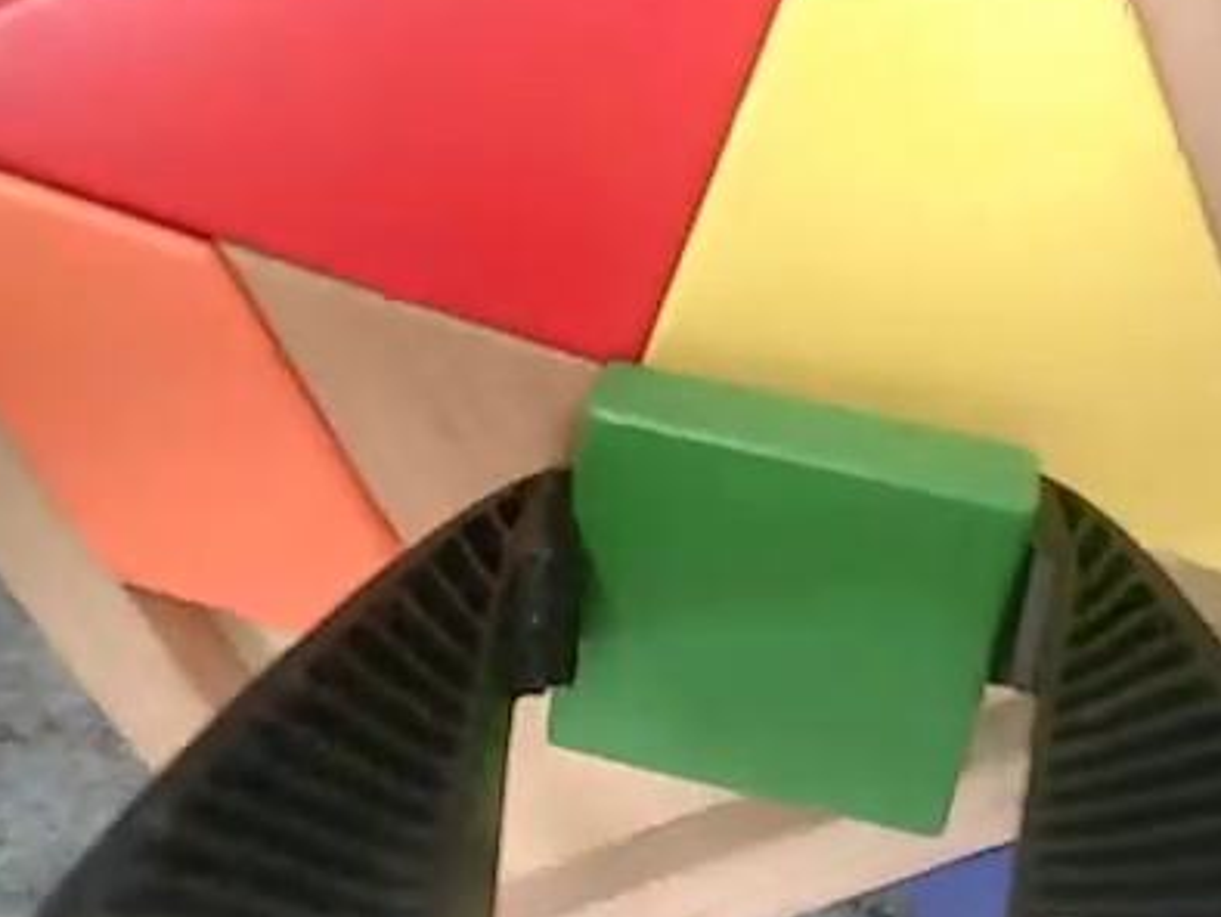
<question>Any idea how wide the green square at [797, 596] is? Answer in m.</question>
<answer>0.036 m</answer>
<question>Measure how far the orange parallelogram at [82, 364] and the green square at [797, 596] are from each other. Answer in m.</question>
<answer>0.067 m</answer>
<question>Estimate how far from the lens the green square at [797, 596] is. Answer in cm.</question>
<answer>11.9 cm</answer>
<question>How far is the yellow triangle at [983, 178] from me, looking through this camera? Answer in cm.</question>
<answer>12.0 cm</answer>
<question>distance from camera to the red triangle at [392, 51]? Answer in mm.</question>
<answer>116 mm</answer>
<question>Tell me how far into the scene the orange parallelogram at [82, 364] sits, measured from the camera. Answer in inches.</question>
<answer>4.9 in</answer>
